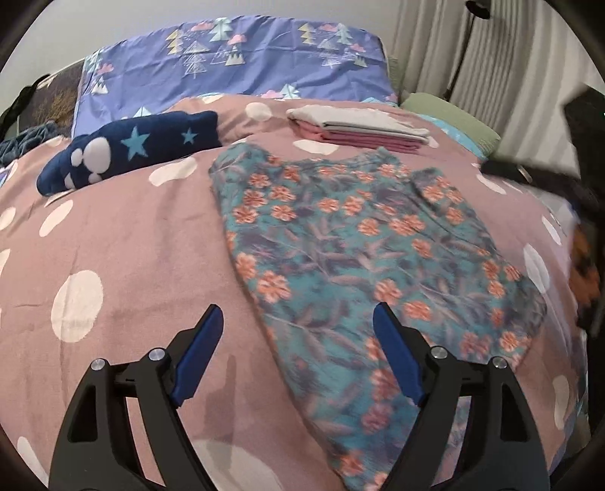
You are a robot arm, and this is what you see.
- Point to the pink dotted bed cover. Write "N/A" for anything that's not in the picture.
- (113, 246)
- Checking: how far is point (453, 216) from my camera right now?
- 195 mm.
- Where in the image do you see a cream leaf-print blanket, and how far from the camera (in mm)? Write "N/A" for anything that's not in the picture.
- N/A
